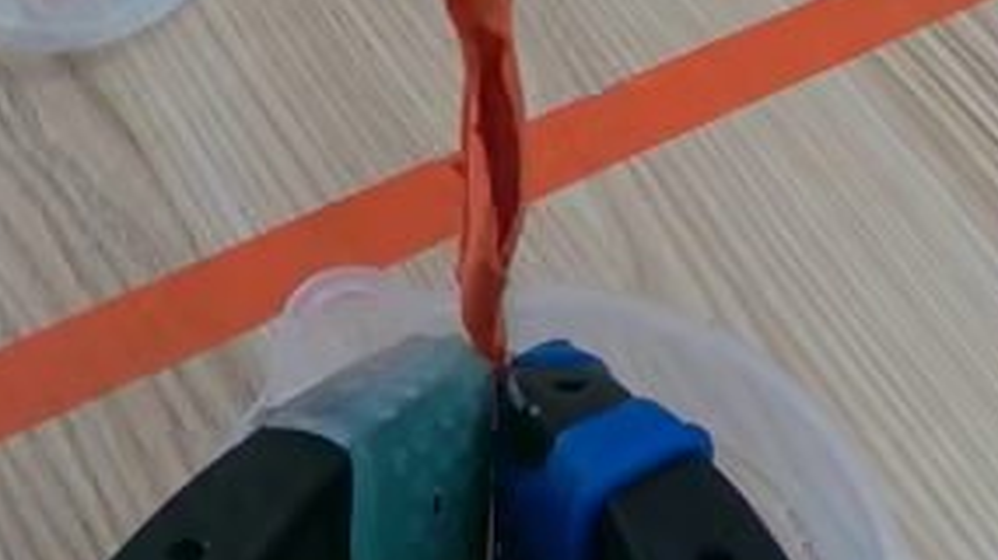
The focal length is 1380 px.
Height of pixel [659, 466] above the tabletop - 15.9 cm
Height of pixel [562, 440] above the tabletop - 15.8 cm
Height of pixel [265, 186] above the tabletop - 0.0 cm
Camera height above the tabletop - 25.1 cm
